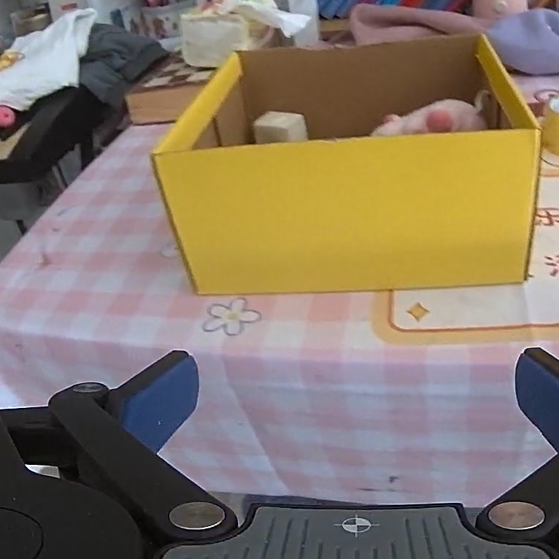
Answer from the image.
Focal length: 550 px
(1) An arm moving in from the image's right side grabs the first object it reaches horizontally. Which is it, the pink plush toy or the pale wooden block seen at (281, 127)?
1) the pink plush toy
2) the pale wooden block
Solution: 1) the pink plush toy
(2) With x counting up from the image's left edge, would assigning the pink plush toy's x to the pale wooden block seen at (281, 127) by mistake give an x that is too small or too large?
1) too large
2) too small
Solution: 1) too large
